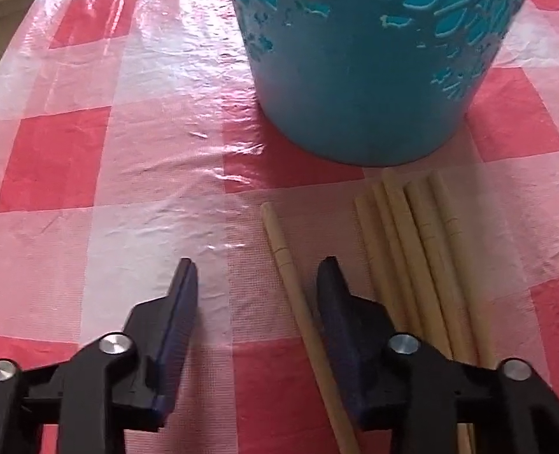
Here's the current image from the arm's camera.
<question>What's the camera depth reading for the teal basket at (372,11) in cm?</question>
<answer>8.4 cm.</answer>
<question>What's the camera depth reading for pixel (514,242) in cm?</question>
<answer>13.4 cm.</answer>
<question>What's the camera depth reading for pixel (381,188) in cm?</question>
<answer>14.8 cm.</answer>
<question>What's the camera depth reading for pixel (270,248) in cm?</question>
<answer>13.9 cm.</answer>
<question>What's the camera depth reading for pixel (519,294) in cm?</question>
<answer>12.5 cm.</answer>
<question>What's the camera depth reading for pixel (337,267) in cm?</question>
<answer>11.6 cm.</answer>
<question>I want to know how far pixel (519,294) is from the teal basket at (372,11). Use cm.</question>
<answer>11.1 cm.</answer>
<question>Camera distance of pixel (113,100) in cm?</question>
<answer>17.3 cm.</answer>
